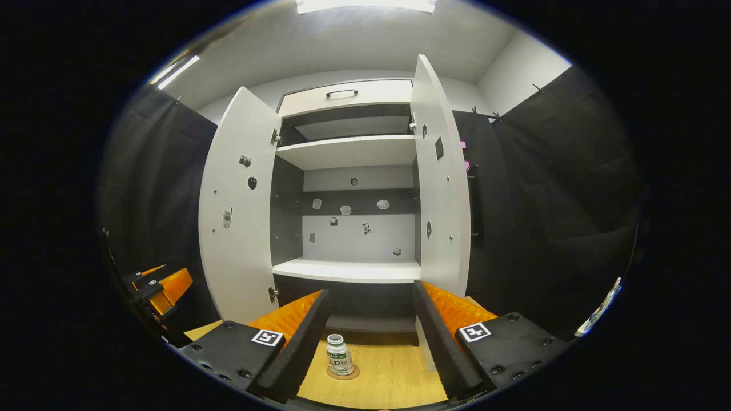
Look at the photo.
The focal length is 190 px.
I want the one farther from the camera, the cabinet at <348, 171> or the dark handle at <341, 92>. The cabinet.
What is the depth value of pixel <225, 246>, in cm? Around 32.7 cm.
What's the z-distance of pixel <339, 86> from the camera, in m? Around 0.524 m.
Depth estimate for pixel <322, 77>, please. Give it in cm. Around 149.3 cm.
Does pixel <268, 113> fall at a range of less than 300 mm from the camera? No.
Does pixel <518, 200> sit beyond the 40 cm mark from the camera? Yes.
